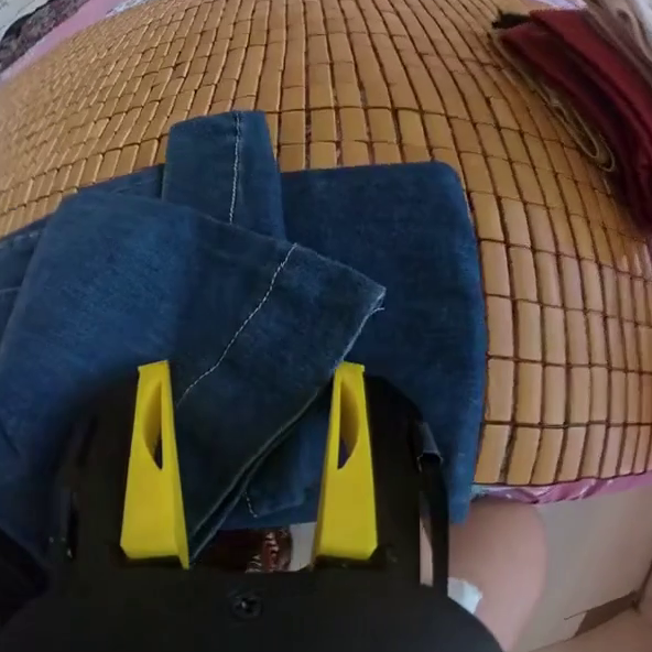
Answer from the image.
more remote of the surface at (445, 338) and the surface at (158, 100): The surface at (158, 100).
direct distance the surface at (346, 170)–the surface at (454, 355): 14.1 centimetres.
depth of the surface at (306, 91): 26.1 centimetres.
